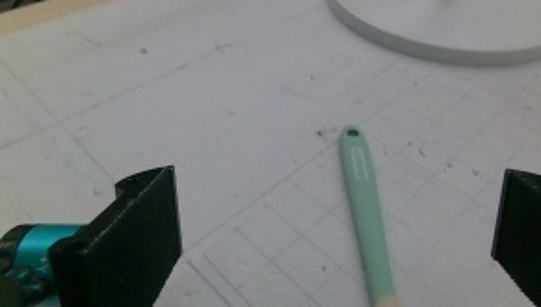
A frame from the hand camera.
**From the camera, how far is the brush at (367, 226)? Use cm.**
18.5 cm

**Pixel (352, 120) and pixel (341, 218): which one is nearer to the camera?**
Pixel (341, 218)

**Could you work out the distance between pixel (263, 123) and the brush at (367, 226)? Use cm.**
9.3 cm

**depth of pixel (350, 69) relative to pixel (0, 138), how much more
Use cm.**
4.7 cm

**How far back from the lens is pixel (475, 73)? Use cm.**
28.1 cm

